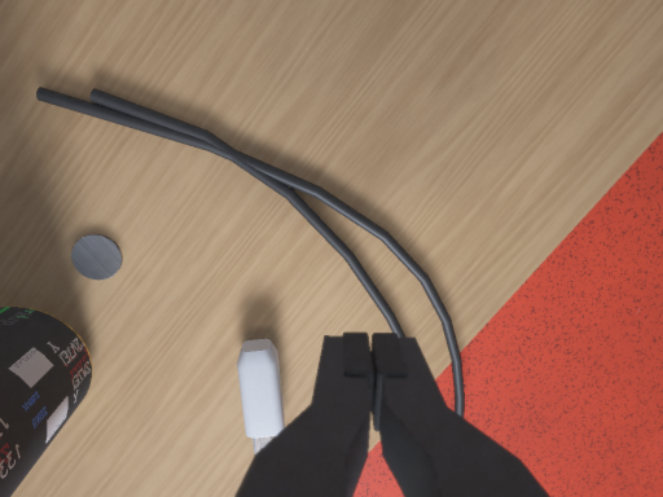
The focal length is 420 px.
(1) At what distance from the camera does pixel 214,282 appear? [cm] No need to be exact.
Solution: 17cm.
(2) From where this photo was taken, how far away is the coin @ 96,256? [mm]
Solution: 163mm.
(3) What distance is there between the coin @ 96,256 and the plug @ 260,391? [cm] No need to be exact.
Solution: 8cm.
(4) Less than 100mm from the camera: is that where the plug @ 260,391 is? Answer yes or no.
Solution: No.
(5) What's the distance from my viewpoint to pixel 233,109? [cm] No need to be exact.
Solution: 16cm.
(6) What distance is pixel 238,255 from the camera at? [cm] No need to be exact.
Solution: 17cm.
